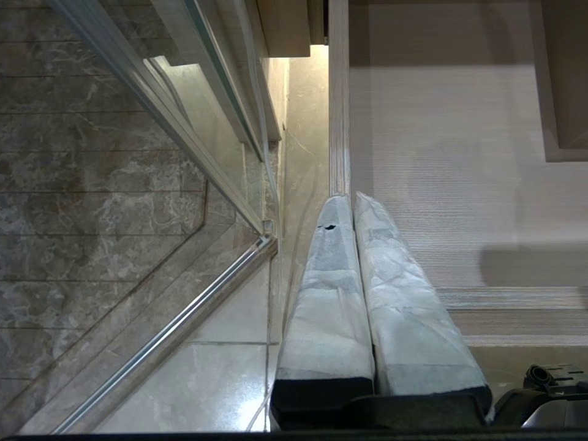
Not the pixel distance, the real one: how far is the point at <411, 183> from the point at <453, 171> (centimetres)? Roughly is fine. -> 5 centimetres
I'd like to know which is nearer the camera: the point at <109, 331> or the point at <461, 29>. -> the point at <461, 29>
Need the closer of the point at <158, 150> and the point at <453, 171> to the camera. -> the point at <453, 171>
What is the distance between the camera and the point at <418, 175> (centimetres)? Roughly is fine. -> 45 centimetres
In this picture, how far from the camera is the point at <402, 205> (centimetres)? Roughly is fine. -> 44 centimetres
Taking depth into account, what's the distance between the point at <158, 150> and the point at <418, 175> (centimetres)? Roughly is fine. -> 51 centimetres
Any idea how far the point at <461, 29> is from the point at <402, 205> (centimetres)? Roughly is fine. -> 24 centimetres
